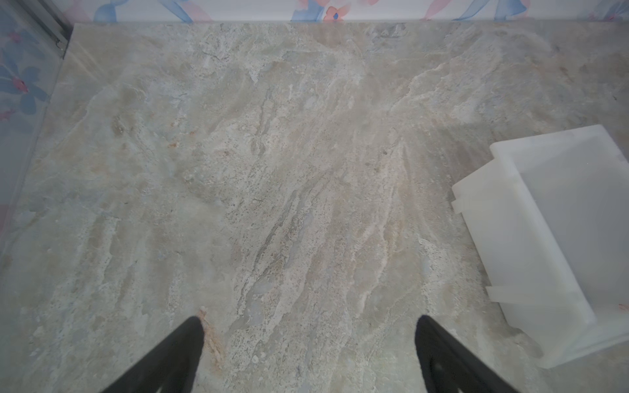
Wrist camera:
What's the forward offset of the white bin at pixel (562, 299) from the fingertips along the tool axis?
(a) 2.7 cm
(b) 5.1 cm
b
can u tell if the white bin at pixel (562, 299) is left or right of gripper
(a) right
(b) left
a
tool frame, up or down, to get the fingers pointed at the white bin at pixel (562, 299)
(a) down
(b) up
a
